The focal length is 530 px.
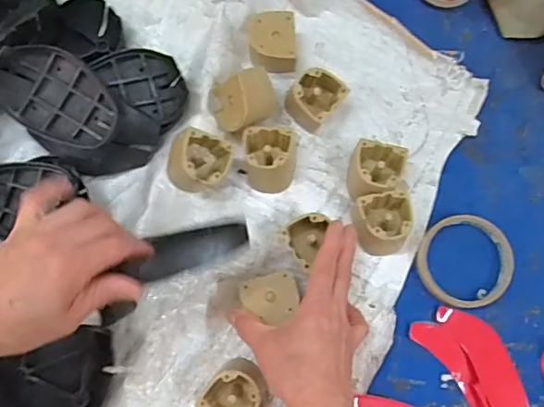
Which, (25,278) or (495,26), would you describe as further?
(495,26)

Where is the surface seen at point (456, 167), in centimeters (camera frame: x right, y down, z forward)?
(18.2, -3.5, 52.4)

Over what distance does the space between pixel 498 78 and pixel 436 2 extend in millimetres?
101

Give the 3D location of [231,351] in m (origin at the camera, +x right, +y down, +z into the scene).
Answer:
(-0.037, 0.136, 0.487)

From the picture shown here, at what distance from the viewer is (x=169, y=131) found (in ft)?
1.671

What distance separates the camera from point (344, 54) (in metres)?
0.552

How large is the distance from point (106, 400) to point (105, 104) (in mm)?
258

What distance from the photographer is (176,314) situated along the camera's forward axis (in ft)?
1.564

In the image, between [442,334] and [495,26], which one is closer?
[442,334]

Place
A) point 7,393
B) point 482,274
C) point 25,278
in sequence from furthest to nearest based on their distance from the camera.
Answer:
point 482,274, point 7,393, point 25,278

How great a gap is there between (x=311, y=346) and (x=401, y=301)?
0.131m

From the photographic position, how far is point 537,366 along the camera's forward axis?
0.483 metres

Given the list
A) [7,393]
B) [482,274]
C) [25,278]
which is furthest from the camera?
[482,274]

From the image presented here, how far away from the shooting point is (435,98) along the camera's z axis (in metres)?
0.538

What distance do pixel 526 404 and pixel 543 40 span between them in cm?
35.4

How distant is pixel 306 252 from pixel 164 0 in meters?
0.288

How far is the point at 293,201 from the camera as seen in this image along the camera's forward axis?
0.510 metres

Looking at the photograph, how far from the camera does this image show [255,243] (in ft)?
1.639

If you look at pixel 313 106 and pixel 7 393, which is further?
pixel 313 106

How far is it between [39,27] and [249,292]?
319mm

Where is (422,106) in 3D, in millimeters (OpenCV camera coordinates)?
(151, -97, 536)

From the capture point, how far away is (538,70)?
0.540 meters

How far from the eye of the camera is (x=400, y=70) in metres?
0.544
